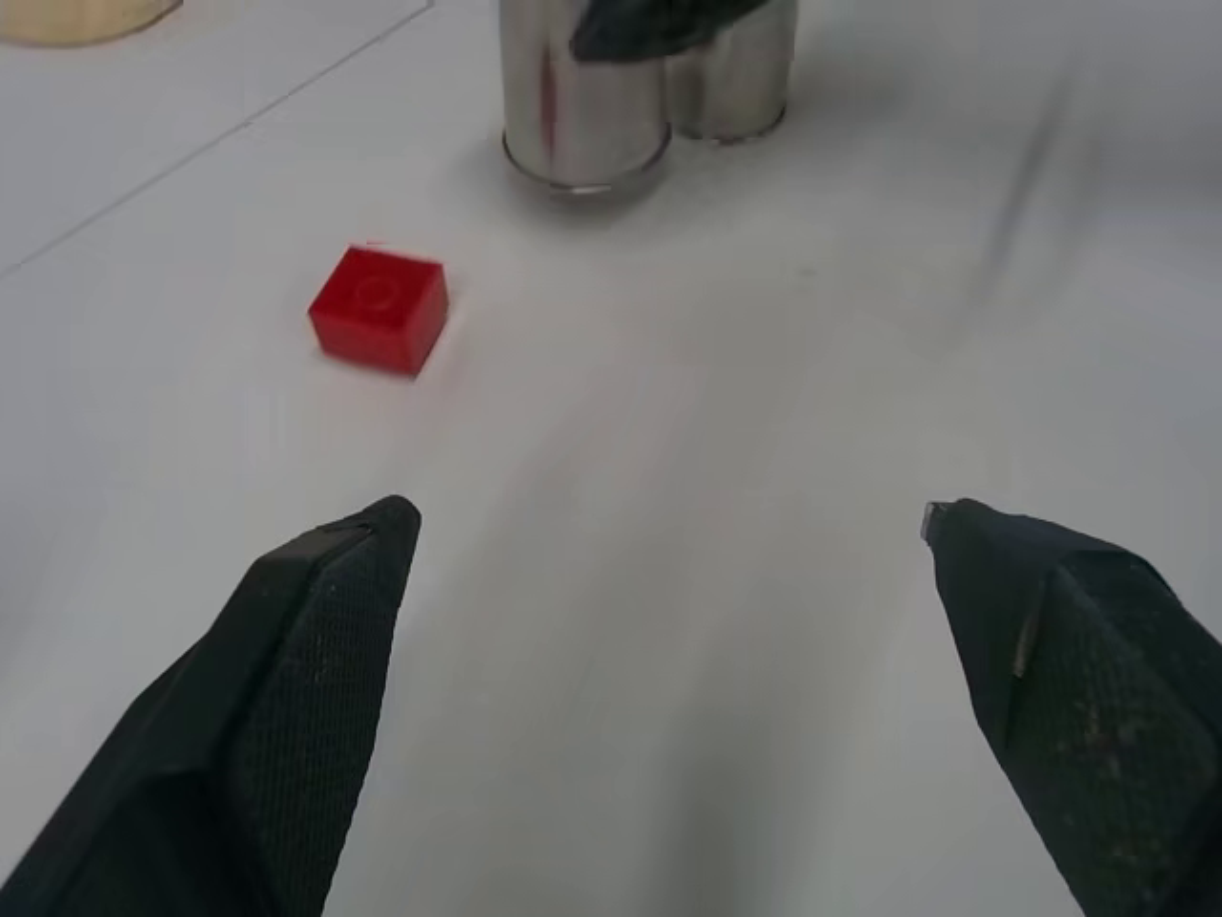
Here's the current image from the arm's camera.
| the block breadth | 39 millimeters. |
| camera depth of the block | 229 millimeters. |
